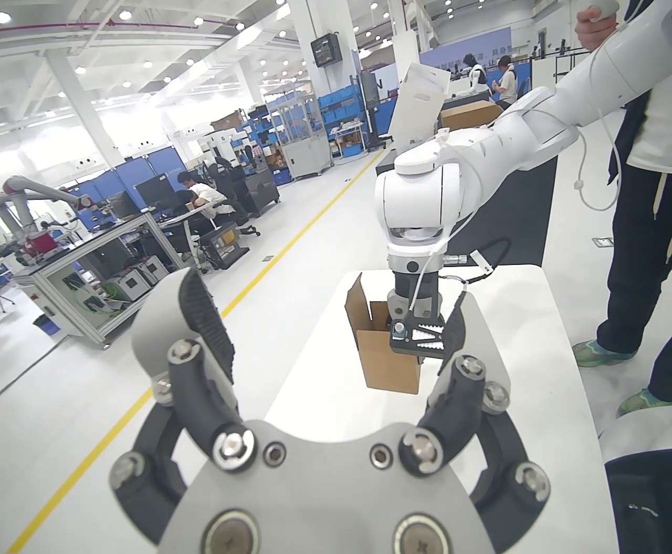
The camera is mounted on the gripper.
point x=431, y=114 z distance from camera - 1.1 m
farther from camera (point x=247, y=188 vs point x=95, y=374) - point x=247, y=188
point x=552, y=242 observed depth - 1.7 m
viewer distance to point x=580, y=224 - 1.8 m
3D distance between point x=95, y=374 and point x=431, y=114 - 3.1 m
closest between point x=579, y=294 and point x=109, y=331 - point x=579, y=294
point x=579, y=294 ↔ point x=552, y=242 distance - 0.6 m
